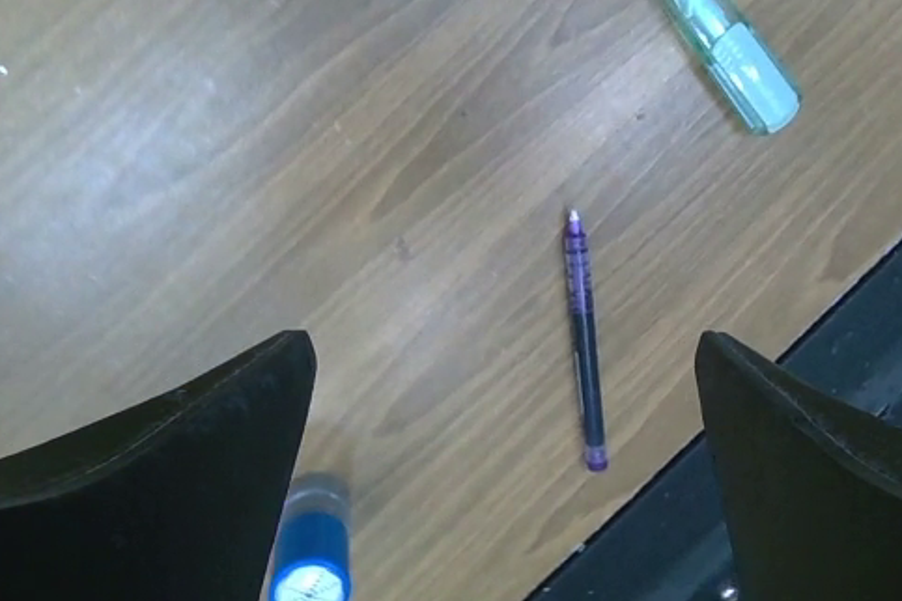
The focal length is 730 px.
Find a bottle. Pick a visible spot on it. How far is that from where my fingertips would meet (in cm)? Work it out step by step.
Where the fingertips would meet: at (502, 347), depth ≈ 14.9 cm
Bottle: at (749, 77), depth ≈ 30.5 cm
Ahead = object depth − fingertip depth = 30.5 − 14.9 = 15.6 cm
Right of the fingertips ≈ 9.7 cm
Down from the fingertips ≈ -9.3 cm
Distance = √(ahead² + right² + down²) = √(15.6² + 9.7² + (-9.3)²) = 20.6 cm
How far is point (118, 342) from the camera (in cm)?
27.1
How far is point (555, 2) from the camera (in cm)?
29.1
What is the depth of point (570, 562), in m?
0.347
